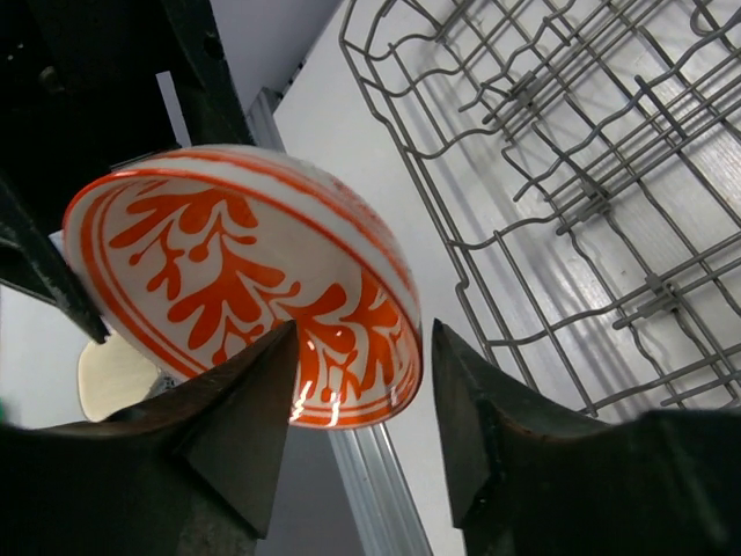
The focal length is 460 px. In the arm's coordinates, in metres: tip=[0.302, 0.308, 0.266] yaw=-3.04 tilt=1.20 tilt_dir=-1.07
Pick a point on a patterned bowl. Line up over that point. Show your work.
Patterned bowl: at (199, 248)
Spot straight below the gripper: (389, 333)
Offset right in the picture ≈ -0.051 m
Offset up in the picture ≈ 0.031 m
Picture right, in the arm's axes = (cos(yaw), sin(yaw)) = (cos(-3.04), sin(-3.04)) = (-0.995, -0.101)
Picture up, in the arm's axes = (-sin(yaw), cos(yaw)) = (0.101, -0.995)
Move = offset right * picture right + offset up * picture up = -0.051 * (-0.995, -0.101) + 0.031 * (0.101, -0.995) = (0.054, -0.026) m
New position = tip + move = (0.302, 0.308) + (0.054, -0.026) = (0.356, 0.282) m
Length of the move = sqrt(0.054^2 + (-0.026)^2) = 0.060 m
Lined up already (within 0.02 m)? 0.060 >= 0.02, so no
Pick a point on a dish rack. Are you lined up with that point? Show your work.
Dish rack: at (564, 132)
Spot straight below the gripper: (389, 333)
Offset right in the picture ≈ -0.031 m (as if seen from straight overhead; perspective puts the point's pixel right of the landing spot)
Offset up in the picture ≈ 0.167 m
Picture right, in the arm's axes = (cos(yaw), sin(yaw)) = (cos(-3.04), sin(-3.04)) = (-0.995, -0.101)
Picture up, in the arm's axes = (-sin(yaw), cos(yaw)) = (0.101, -0.995)
Move = offset right * picture right + offset up * picture up = -0.031 * (-0.995, -0.101) + 0.167 * (0.101, -0.995) = (0.048, -0.163) m
New position = tip + move = (0.302, 0.308) + (0.048, -0.163) = (0.350, 0.145) m
Length of the move = sqrt(0.048^2 + (-0.163)^2) = 0.170 m
Lined up (within 0.02 m)? 0.170 >= 0.02, so no
